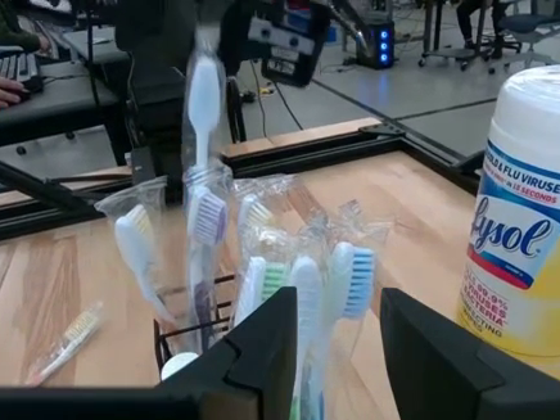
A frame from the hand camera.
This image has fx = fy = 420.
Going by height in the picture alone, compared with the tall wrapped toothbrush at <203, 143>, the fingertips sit lower.
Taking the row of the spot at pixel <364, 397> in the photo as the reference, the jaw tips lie above it.
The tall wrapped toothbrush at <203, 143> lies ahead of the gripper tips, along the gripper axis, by 107 mm.
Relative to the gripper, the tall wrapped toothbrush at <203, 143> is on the left.
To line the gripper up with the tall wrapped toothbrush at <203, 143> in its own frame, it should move 56 mm to the left and 25 mm up.
